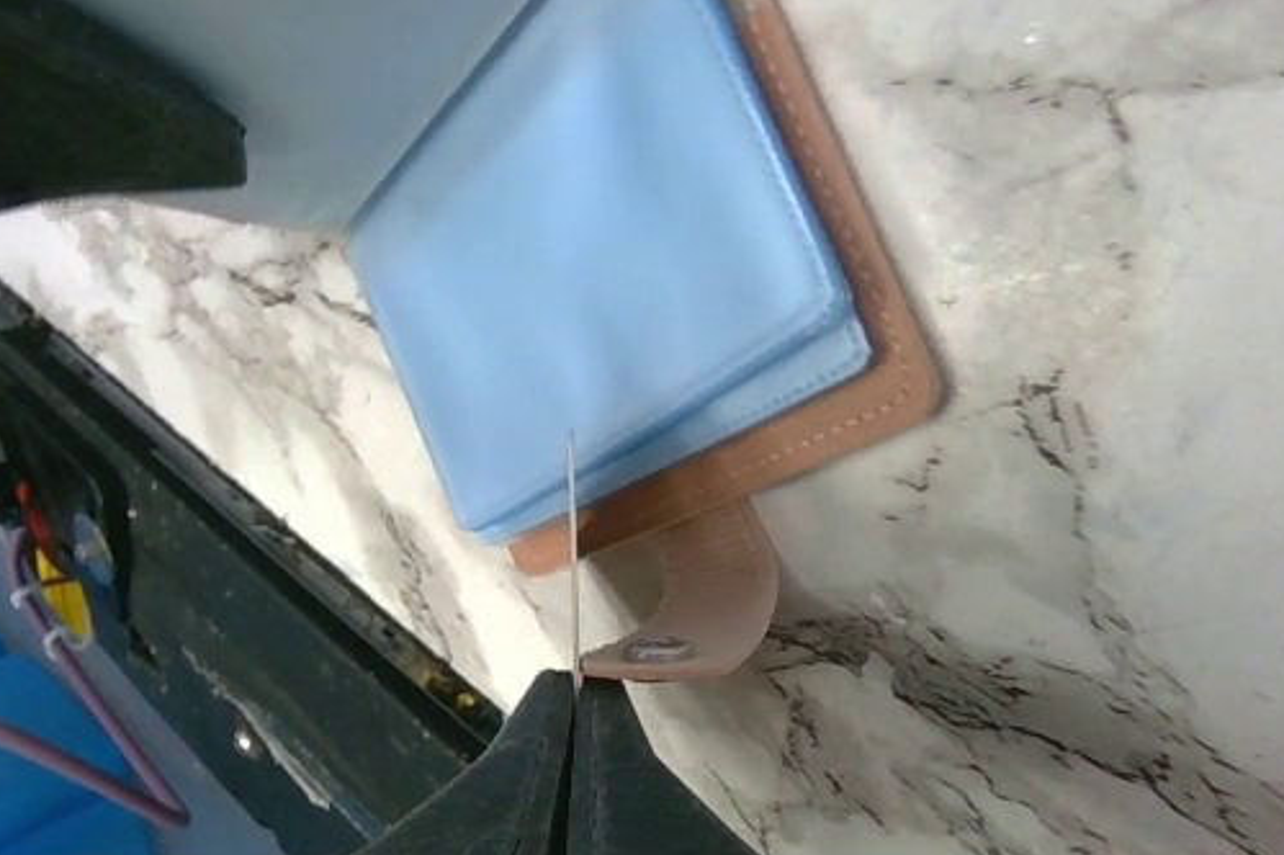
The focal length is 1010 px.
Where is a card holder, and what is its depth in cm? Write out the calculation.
Pixel: (598, 266)
Opposite edges: (498, 47), (679, 459)
Apparent size = sqrt((679 - 498)^2 + (459 - 47)^2) = 450 px
Actual size: about 7.0 cm
Depth = focal length * actual size / apparent size = 1010 * 7.0 / 450 = 15.7 cm
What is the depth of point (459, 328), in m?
0.181
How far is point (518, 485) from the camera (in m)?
0.183
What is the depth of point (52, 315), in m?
0.353
